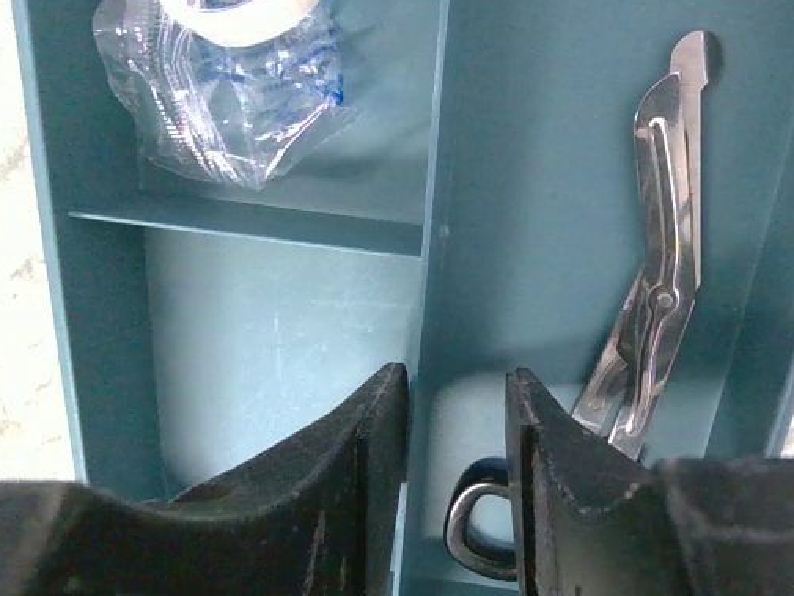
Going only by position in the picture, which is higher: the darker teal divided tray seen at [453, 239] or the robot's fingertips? The darker teal divided tray seen at [453, 239] is higher in the picture.
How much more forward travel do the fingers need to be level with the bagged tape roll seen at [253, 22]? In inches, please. The bagged tape roll seen at [253, 22] lies ahead of the gripper tips, along the gripper axis, by 1.3 inches.
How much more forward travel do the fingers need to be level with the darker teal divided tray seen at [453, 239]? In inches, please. The darker teal divided tray seen at [453, 239] lies ahead of the gripper tips, along the gripper axis, by 0.8 inches.
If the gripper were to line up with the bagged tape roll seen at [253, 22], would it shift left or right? Horizontally, the bagged tape roll seen at [253, 22] is offset from the gripper to the left.
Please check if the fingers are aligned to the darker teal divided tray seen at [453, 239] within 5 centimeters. Yep
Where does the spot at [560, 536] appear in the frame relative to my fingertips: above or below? The spot at [560, 536] appears below the fingertips in the frame.
